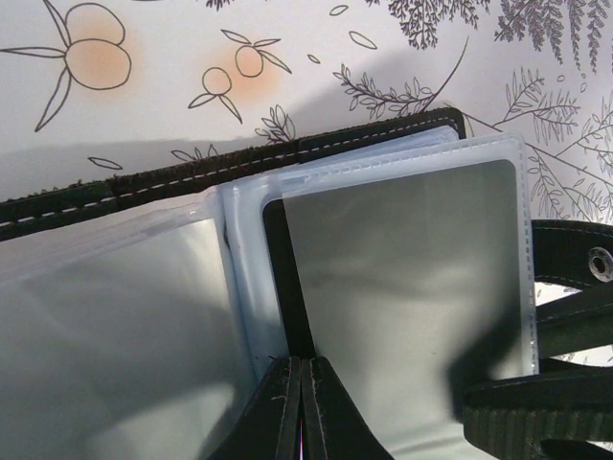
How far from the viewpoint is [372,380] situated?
3.90 inches

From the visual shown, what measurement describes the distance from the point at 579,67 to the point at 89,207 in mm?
178

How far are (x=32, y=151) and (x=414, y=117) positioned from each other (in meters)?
0.093

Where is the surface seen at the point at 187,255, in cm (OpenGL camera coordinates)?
(-2.4, -0.5, -8.3)

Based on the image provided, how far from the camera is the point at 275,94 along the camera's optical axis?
0.093 meters

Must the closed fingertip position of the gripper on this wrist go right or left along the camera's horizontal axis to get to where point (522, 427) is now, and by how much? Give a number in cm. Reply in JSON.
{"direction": "right", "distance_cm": 4.7}

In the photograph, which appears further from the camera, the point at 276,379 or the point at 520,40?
the point at 520,40

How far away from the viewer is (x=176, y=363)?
0.084 m

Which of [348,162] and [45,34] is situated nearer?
[45,34]

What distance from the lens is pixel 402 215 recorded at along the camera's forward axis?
0.091 m

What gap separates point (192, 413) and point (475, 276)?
69 millimetres

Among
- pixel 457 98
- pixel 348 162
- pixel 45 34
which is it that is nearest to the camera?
pixel 45 34

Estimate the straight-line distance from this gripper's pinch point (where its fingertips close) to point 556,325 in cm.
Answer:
6.1

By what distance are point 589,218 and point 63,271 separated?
7.61 inches

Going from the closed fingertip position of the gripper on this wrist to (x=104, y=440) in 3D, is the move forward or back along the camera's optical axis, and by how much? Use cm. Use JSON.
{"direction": "back", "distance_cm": 1.8}

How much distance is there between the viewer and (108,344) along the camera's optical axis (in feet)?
0.253

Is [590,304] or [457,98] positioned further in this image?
[457,98]

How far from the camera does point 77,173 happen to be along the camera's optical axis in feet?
0.241

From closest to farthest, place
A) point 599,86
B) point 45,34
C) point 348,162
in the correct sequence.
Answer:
point 45,34
point 348,162
point 599,86

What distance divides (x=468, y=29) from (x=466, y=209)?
0.067m

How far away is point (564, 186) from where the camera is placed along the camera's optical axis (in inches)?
6.42

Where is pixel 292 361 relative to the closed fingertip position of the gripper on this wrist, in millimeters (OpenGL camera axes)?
(-2, 6, 7)

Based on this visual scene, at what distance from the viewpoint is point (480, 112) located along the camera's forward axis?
0.132 meters

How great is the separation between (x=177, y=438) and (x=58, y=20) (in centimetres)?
8.3

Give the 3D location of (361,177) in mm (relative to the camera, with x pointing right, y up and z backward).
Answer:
(12, 11, -89)

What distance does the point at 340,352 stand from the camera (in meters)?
0.096

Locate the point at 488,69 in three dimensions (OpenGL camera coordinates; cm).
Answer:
(5.8, 5.1, -13.2)
